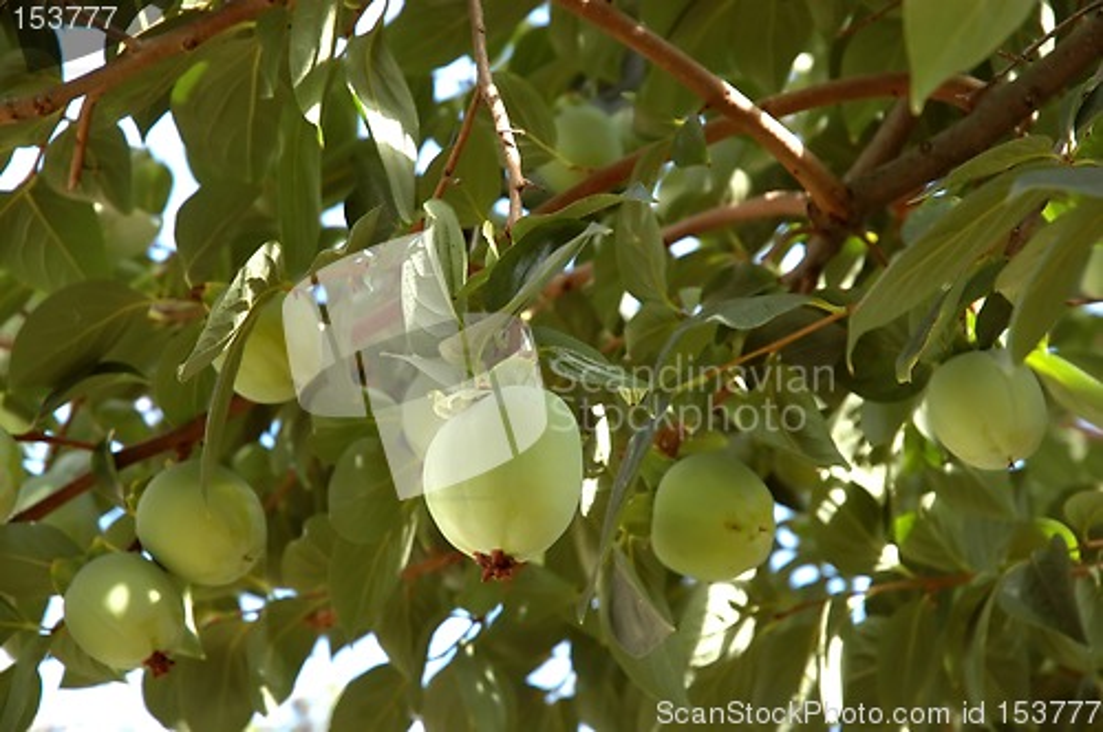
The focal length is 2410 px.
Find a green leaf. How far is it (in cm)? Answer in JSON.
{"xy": [940, 254], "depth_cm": 71.7}
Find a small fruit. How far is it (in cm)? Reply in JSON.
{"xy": [506, 477], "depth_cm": 69.5}
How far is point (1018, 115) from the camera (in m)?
0.962
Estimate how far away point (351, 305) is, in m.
0.834
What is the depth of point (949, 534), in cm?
104.2
